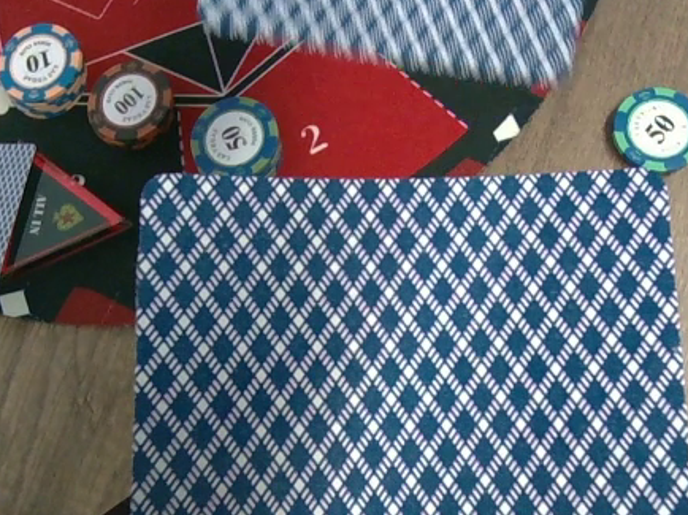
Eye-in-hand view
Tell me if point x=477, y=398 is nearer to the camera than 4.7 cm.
No.
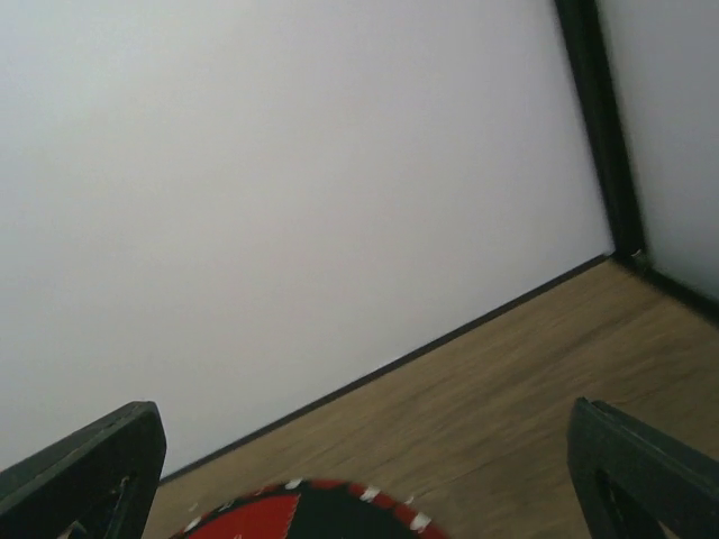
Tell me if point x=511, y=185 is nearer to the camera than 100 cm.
Yes.
